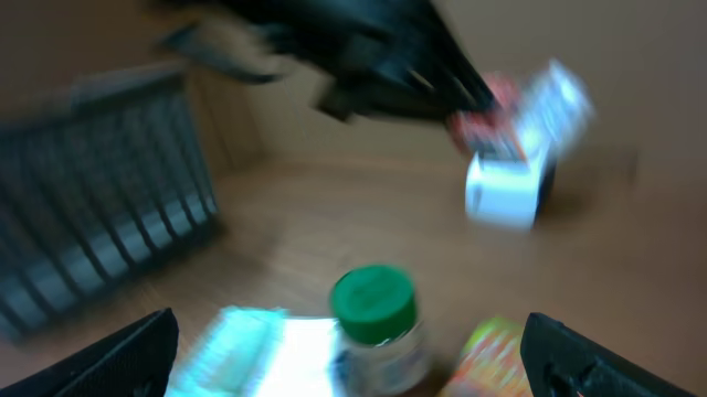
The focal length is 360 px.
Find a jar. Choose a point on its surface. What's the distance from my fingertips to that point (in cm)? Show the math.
Where the fingertips would meet: pixel (349, 328), depth ≈ 9.5 cm
Jar: pixel (373, 307), depth ≈ 25.4 cm
Ahead = object depth - fingertip depth = 25.4 - 9.5 = 15.9 cm
Right of the fingertips ≈ 1.7 cm
Down from the fingertips ≈ 4.3 cm
Straight-line distance = √(ahead² + right² + down²) = √(15.9² + 1.7² + 4.3²) = 16.6 cm
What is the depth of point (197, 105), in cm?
92.1
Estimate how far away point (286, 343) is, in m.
0.33
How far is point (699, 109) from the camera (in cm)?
42.5
